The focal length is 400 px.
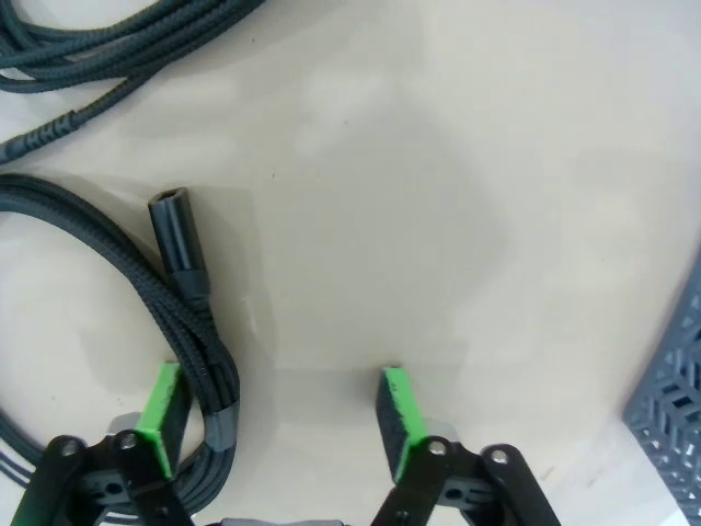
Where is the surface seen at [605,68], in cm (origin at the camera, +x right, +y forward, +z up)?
(9.3, 11.1, 7.5)

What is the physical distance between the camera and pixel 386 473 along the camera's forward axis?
0.17 metres

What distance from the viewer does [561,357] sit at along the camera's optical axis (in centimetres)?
16.0

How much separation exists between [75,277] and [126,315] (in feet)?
0.08

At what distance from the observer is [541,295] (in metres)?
0.14

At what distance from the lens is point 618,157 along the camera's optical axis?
12.5cm

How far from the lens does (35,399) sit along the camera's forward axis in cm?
13.6

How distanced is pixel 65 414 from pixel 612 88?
265 mm

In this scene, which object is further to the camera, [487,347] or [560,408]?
[560,408]

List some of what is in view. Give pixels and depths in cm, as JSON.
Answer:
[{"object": "bench", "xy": [460, 166], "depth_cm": 12.1}]

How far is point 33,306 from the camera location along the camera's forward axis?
0.12m

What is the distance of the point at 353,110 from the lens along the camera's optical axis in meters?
0.11

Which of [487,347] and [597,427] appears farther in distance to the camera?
[597,427]

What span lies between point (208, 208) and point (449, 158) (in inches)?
3.00

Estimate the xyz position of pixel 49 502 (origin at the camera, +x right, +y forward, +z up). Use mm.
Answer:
(-64, 57, -49)

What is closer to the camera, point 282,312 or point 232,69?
point 232,69

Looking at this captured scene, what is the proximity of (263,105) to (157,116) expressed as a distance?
0.107 ft

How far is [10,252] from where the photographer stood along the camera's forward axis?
0.11 meters
